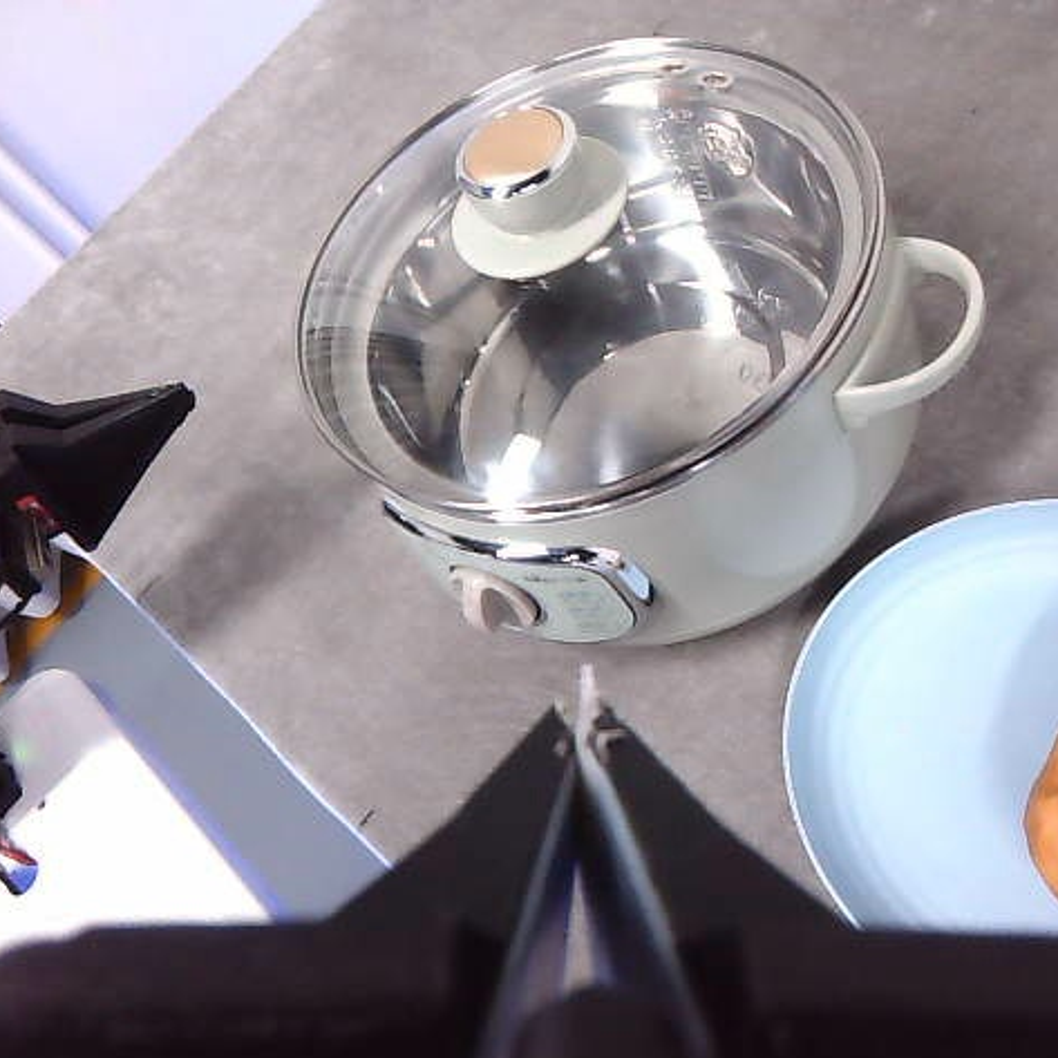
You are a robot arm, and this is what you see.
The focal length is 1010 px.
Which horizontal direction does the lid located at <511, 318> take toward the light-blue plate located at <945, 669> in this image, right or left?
right

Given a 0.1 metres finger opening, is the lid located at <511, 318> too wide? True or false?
true

